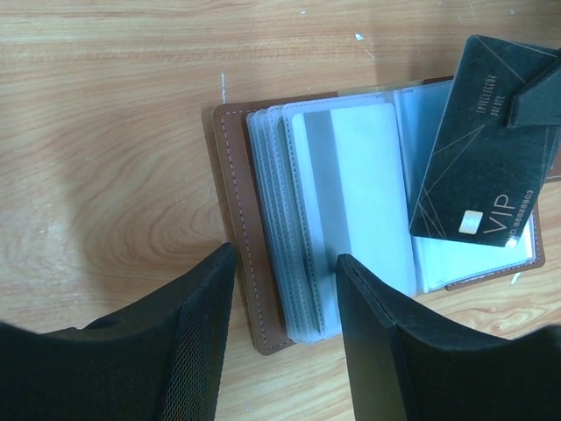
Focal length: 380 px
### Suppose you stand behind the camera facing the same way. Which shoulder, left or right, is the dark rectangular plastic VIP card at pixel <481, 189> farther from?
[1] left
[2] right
[1]

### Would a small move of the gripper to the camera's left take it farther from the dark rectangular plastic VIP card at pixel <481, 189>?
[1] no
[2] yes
[2]

